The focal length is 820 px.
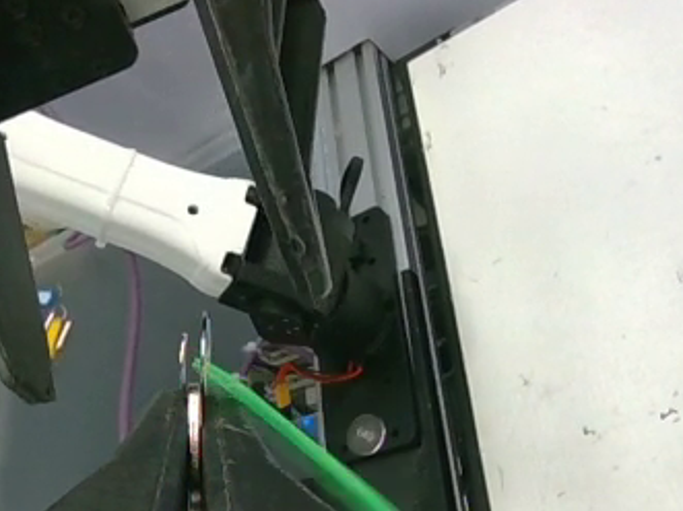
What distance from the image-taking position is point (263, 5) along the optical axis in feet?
0.43

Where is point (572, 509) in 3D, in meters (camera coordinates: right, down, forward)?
(0.127, 0.142, 0.466)

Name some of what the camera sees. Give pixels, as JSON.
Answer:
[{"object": "thin silver key", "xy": [199, 380]}]

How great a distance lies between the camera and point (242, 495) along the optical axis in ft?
0.30

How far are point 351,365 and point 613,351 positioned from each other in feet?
0.56

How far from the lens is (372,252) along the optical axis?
621 millimetres

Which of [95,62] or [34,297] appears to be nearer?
[34,297]

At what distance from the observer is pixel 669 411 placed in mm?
464

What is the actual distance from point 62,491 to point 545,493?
17.40 inches

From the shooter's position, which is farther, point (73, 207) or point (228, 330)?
point (228, 330)

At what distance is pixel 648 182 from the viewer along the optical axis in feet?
1.77

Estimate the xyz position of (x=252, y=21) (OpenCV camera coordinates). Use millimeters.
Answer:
(-14, -37, 131)

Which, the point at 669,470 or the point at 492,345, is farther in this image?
the point at 492,345

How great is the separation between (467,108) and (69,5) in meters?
0.51

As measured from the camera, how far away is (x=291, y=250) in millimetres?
141

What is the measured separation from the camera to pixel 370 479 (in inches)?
21.33

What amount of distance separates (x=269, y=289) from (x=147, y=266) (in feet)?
1.09

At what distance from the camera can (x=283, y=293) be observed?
498 millimetres
